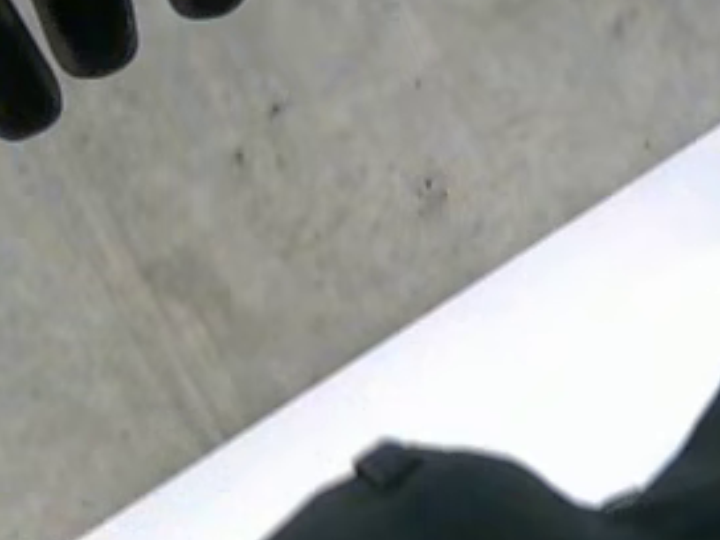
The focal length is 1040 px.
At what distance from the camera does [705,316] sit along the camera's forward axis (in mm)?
563

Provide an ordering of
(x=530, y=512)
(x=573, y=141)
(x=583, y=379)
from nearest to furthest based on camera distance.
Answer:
(x=530, y=512) → (x=583, y=379) → (x=573, y=141)

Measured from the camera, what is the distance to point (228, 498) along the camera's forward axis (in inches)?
22.97

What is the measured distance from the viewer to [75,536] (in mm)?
619

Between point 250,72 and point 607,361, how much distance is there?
28.5 cm

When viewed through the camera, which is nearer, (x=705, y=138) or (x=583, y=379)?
(x=583, y=379)

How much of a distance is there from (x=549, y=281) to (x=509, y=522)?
0.421 m

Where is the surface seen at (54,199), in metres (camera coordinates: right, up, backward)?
(-0.176, 0.039, -0.614)

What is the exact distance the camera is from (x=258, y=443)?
0.630 m

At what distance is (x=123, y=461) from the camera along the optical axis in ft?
2.072

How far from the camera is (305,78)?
2.230 ft

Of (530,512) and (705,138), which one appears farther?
(705,138)

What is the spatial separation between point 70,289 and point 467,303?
0.836 feet

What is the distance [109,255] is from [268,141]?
0.123m

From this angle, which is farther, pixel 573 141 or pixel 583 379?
pixel 573 141

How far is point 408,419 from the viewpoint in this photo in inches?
22.98

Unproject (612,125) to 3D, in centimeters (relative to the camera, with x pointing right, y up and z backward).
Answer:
(19.0, 10.7, -78.7)

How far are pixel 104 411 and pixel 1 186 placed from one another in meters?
0.143

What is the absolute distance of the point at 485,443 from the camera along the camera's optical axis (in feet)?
1.740

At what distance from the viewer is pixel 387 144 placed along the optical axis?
2.316ft

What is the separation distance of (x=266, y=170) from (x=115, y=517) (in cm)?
23.5

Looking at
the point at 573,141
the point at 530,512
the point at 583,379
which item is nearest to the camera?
the point at 530,512

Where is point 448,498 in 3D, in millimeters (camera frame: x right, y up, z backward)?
(25, -64, -286)
